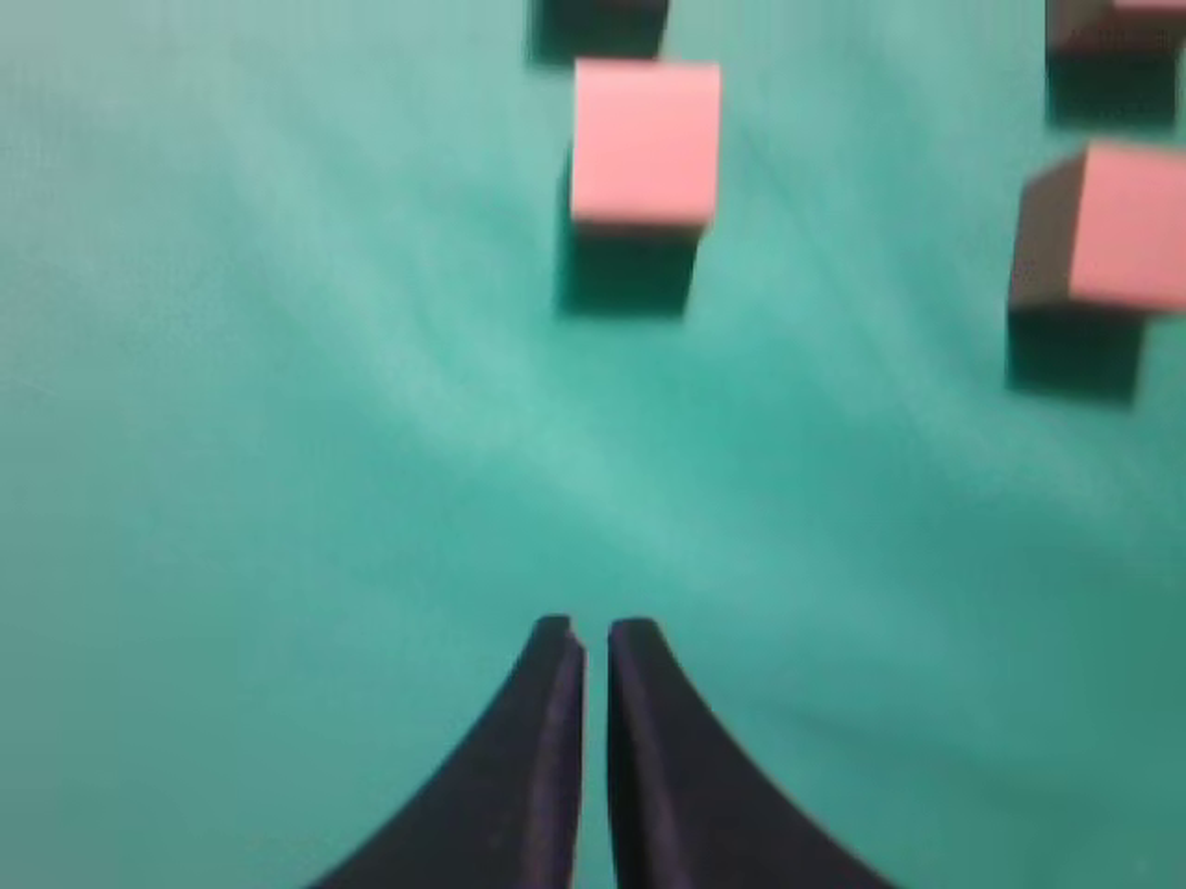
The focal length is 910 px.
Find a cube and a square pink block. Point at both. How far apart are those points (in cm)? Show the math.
Cube: pixel (1101, 236), depth ~ 19.3 cm
Square pink block: pixel (649, 115), depth ~ 19.4 cm
Difference across the image ~ 9.8 cm
Depth difference = 19.4 - 19.3 = 0.1 cm
Total distance = sqrt(difference across the image**2 + depth difference**2) = sqrt(9.8**2 + 0.1**2) = 9.8 cm
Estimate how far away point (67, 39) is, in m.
0.22
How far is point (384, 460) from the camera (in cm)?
22.1
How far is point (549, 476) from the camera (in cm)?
22.1
